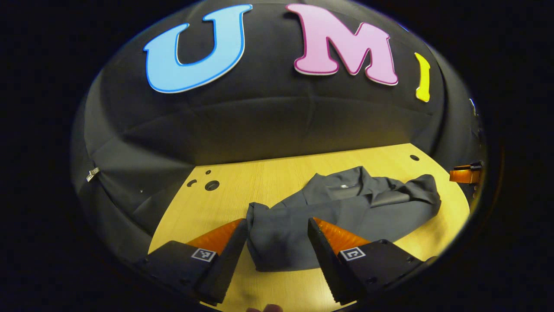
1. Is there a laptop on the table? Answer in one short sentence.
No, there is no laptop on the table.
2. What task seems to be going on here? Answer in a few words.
Folding a garment
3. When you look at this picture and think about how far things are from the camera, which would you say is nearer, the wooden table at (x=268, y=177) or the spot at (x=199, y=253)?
Comparing the wooden table at (x=268, y=177) with the spot at (x=199, y=253), the nearer to the camera is the spot at (x=199, y=253).
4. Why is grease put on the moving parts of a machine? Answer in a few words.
To reduce friction and wear
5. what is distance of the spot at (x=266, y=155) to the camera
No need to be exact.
The range from the camera to the spot at (x=266, y=155) is 482 millimeters.
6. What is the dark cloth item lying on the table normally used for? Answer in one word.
Wearing
